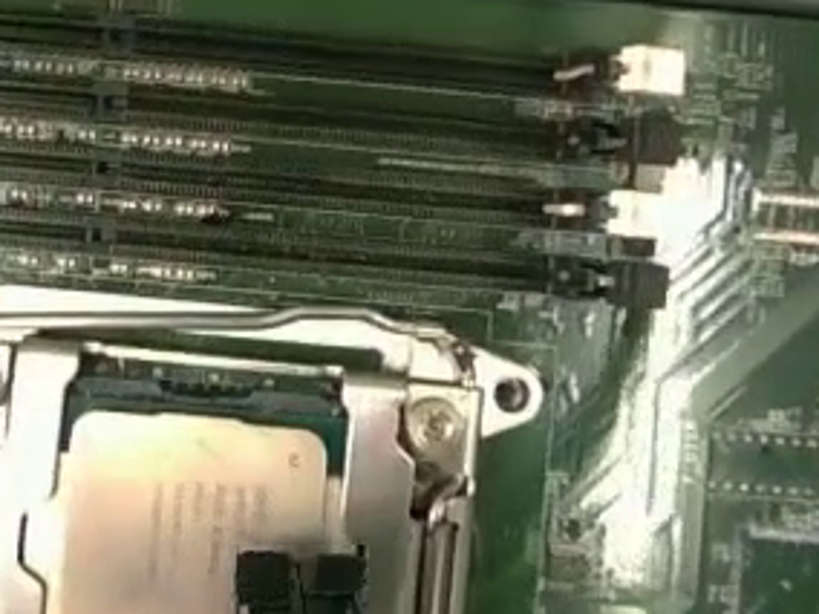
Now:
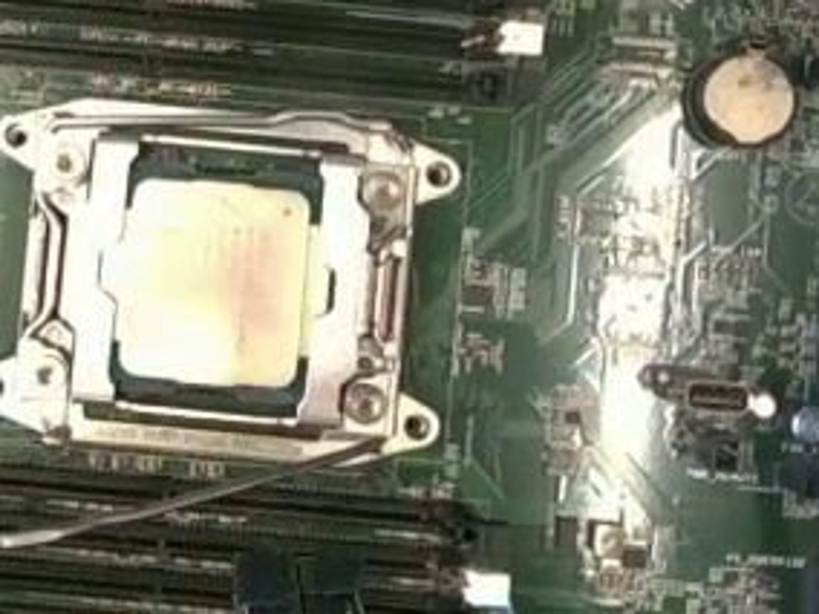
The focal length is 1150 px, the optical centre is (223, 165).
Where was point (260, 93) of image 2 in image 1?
[255, 277]
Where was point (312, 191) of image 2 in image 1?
[331, 427]
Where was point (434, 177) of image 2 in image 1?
[504, 399]
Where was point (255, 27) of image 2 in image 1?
[247, 182]
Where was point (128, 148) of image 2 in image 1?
[64, 361]
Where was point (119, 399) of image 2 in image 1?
out of view
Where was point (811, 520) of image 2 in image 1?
out of view
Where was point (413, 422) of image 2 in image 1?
out of view
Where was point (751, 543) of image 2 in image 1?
out of view
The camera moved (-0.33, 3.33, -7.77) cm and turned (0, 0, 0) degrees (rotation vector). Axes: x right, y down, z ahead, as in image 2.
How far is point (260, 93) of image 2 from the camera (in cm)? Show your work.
In image 1: (255, 277)
Lens distortion: small
Without the rotation = (255, 277) rotated by (0, 0, 0) degrees = (255, 277)
Shift in y = 277 - 93 = 184 px
Pixels from centre = 277 - 165 = 112 px
Depth = (focal length * move down - pixels from centre * move ahead) / shift = (1150 * 3.33 - 112 * (-7.77)) / 184 = (3829.5 - (-870.24)) / 184 = 4699.74 / 184 = 25.5 cm
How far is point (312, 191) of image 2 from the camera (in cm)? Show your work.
In image 1: (331, 427)
Lens distortion: small
Without the rotation = (331, 427) rotated by (0, 0, 0) degrees = (331, 427)
Shift in y = 427 - 191 = 236 px
Pixels from centre = 427 - 165 = 262 px
Depth = (focal length * move down - pixels from centre * move ahead) / shift = (1150 * 3.33 - 262 * (-7.77)) / 236 = (3829.5 - (-2035.74)) / 236 = 5865.24 / 236 = 24.9 cm
